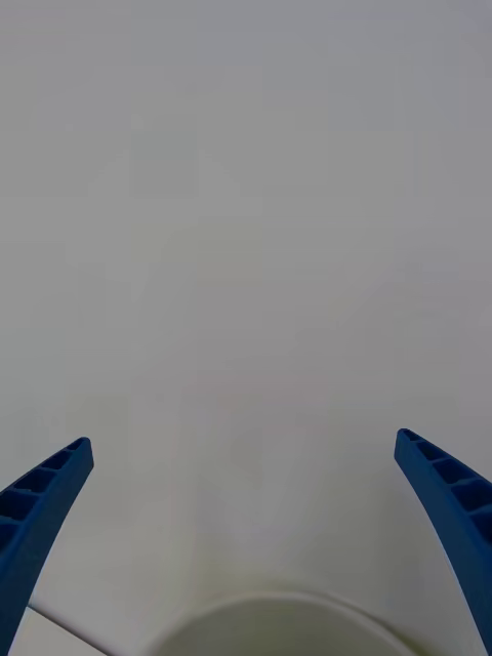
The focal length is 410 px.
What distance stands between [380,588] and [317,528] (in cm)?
5.1

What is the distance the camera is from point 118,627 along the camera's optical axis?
1.315 feet

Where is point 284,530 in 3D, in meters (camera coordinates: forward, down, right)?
(0.265, 0.132, 0.028)

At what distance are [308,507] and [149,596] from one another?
20.7 cm

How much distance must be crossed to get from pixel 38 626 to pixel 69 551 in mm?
163

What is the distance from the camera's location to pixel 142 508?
32.4cm

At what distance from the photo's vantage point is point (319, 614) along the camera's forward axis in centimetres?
25.3

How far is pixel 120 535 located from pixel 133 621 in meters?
0.107

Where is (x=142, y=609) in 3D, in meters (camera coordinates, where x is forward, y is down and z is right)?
(0.370, 0.259, -0.092)

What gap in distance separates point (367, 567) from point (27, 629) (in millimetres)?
450

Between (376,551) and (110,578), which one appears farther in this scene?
(110,578)

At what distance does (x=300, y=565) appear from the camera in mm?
266

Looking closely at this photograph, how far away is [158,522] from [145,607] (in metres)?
0.114

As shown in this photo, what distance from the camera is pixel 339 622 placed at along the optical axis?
24.8cm

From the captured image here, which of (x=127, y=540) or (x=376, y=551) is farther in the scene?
(x=127, y=540)

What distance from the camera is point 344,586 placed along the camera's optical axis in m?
0.256

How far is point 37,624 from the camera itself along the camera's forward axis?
1.558 ft

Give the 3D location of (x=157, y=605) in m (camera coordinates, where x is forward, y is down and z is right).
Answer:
(0.359, 0.247, -0.076)

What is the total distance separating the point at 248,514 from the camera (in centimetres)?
27.7

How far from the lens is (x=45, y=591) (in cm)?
45.2
